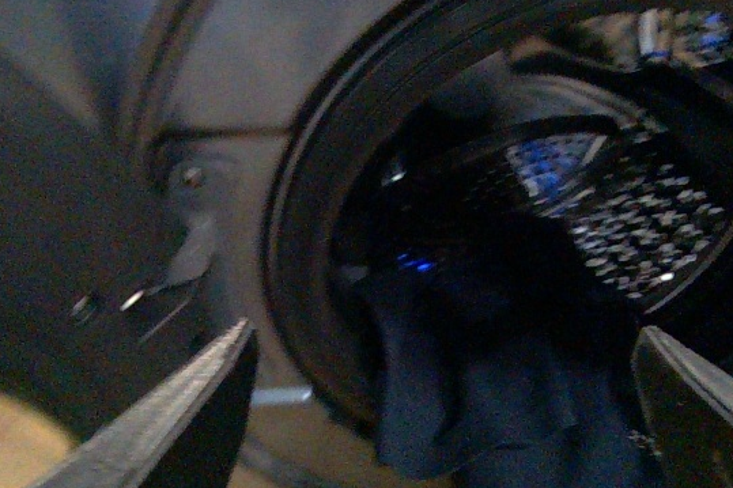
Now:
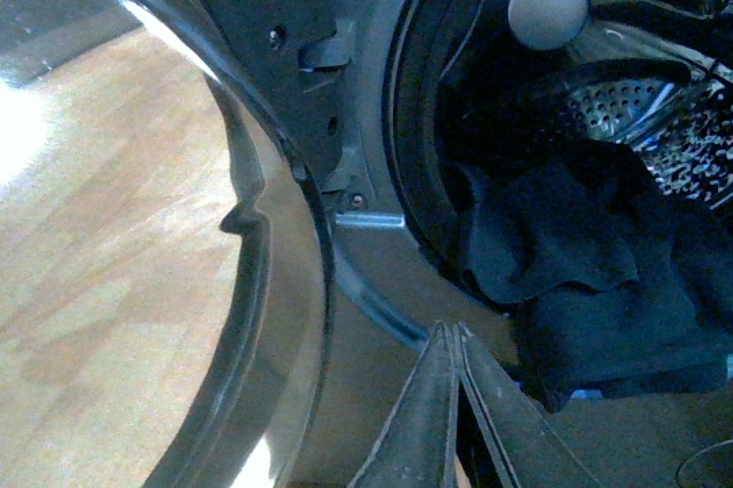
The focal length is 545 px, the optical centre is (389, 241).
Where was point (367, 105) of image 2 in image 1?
[246, 290]
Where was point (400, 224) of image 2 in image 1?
[305, 396]
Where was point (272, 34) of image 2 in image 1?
[79, 305]
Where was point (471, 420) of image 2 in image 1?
on the gripper
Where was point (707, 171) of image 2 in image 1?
[644, 241]
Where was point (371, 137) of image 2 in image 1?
[257, 320]
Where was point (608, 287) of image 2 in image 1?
[545, 439]
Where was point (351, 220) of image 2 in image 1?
hidden
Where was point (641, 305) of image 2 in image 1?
[581, 456]
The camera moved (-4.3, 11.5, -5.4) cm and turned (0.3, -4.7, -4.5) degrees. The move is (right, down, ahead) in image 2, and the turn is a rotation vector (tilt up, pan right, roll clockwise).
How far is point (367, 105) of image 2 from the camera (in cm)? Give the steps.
In image 1: (246, 290)
Lens distortion: small
Corrected for the turn = (246, 290) rotated by (-0.3, 4.7, 4.5) degrees = (289, 283)
Shift in y = 283 − 105 = 178 px
Pixels from centre = 283 − 241 = 42 px
Depth = (focal length × move down − pixels from centre × move ahead) / shift = (545 × 11.5 − 42 × (-5.4)) / 178 = (6267.5 − (-226.8)) / 178 = 6494.3 / 178 = 36.5 cm
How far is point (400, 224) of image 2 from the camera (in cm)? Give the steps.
In image 1: (305, 396)
Lens distortion: small
Corrected for the turn = (305, 396) rotated by (-0.3, 4.7, 4.5) degrees = (338, 392)
Shift in y = 392 − 224 = 168 px
Pixels from centre = 392 − 241 = 151 px
Depth = (focal length × move down − pixels from centre × move ahead) / shift = (545 × 11.5 − 151 × (-5.4)) / 168 = (6267.5 − (-815.4)) / 168 = 7082.9 / 168 = 42.2 cm
